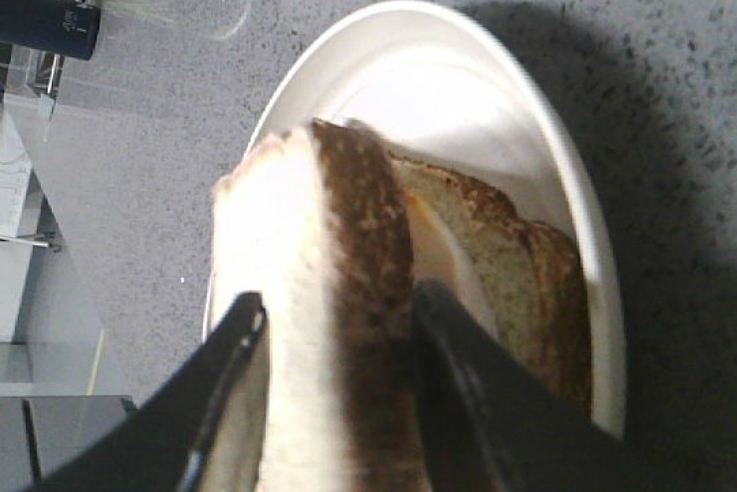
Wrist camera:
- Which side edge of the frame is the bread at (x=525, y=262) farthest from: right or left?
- left
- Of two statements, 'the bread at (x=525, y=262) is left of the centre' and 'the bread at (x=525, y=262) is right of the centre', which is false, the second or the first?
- the first
